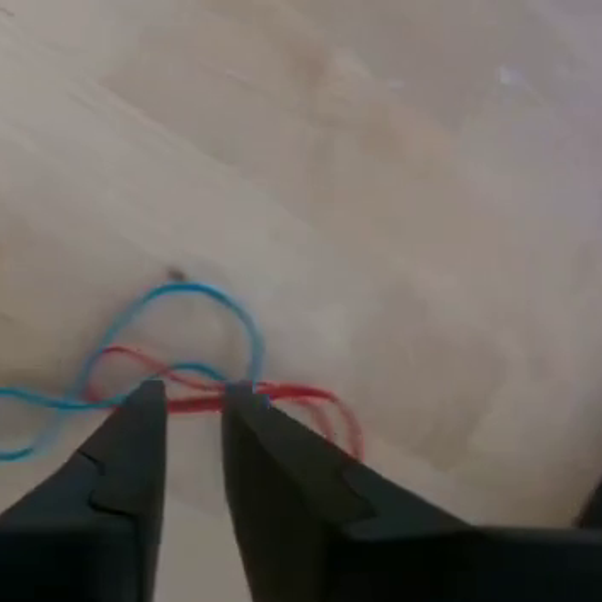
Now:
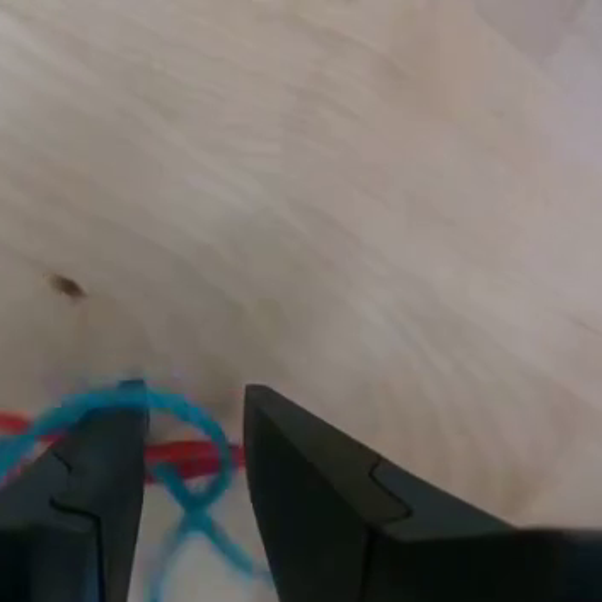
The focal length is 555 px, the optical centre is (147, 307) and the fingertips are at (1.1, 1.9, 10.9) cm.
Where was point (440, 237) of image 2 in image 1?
[400, 243]
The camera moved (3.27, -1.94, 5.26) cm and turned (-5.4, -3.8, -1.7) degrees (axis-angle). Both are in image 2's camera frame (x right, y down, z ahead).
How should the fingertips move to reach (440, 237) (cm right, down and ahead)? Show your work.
Match in image 1: (400, 243)
Lens distortion: small
With the camera's turn undone = (400, 243) rotated by (5.4, 3.8, 1.7) degrees = (453, 195)
Shift in y = 195 - 237 = -42 px
Pixels from centre = 195 - 307 = -112 px
Depth = (focal length · move down - pixels from centre · move ahead) / shift = (555 · (-1.94) - (-112) · 5.26) / (-42) = (-1076.7 - (-589.12)) / (-42) = -487.58 / (-42) = 11.6 cm
Right of the camera = (x - centre x) · depth / focal length = (440 - 147) · 11.6 / 555 = 6.1 cm
Down from the camera = (y - centre y) · depth / focal length = (237 - 307) · 11.6 / 555 = -1.5 cm
From the fingertips = (right, down, depth) - fingertips = (6.1, -1.5, 11.6) - (1.1, 1.9, 10.9) = (5.0, -3.4, 0.7) cm
Would closing now pinch that exact spot? no
